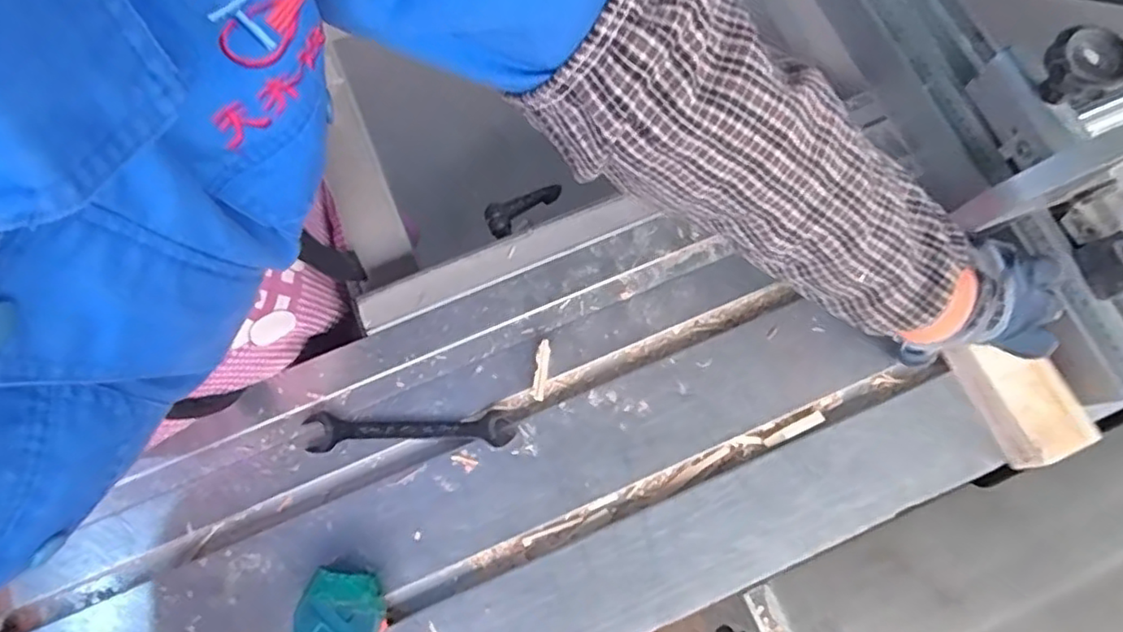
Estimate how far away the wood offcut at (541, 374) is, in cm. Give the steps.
Edge pixels: (545, 338), (536, 401)
Actual span parallel to the image plane ≈ 5.4 cm
Span in the image = √((545 - 536)² + (401 - 338)²) = 64 px
Focal length ≈ 650 px
Depth = focal length · actual span / span in the image = 650 · 5.4 / 64 = 54.8 cm
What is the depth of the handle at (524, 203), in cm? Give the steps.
Edge pixels: (483, 216), (562, 190)
Actual span parallel to the image plane ≈ 7.9 cm
Span in the image = √((562 - 483)² + (216 - 190)²) = 83 px
Depth = focal length · actual span / span in the image = 650 · 7.9 / 83 = 61.9 cm
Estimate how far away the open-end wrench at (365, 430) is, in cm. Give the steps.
Edge pixels: (313, 440), (516, 434)
Actual span parallel to the image plane ≈ 17.1 cm
Span in the image = √((516 - 313)² + (440 - 434)²) = 203 px
Depth = focal length · actual span / span in the image = 650 · 17.1 / 203 = 54.8 cm
